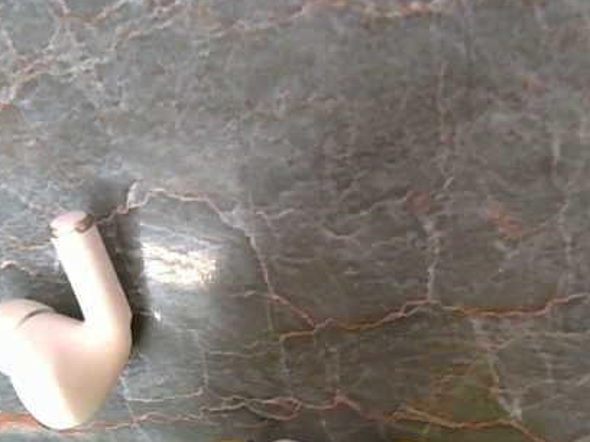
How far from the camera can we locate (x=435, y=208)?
0.07 m

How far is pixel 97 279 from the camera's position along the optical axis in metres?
0.08

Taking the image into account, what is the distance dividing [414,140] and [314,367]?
0.124 feet

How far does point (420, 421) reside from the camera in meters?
0.09

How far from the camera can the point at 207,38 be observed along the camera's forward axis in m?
0.07

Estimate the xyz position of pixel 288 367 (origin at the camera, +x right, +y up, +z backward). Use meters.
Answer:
(-0.001, -0.023, -0.087)

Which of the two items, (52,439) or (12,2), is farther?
(52,439)

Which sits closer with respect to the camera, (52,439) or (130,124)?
(130,124)

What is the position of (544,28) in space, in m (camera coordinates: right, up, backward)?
(0.028, 0.021, -0.063)

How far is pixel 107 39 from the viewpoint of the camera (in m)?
0.07

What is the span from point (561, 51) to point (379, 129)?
0.02 metres

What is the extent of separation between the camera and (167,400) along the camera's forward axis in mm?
95

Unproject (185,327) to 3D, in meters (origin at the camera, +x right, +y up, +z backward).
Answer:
(-0.017, -0.017, -0.088)

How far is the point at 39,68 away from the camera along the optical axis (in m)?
0.08

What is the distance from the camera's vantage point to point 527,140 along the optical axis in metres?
0.07

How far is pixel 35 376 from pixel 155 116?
0.137ft

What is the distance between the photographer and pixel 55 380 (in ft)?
0.27

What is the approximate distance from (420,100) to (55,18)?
4.8 cm

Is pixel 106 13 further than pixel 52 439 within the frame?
No

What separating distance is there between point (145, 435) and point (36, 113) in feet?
0.19
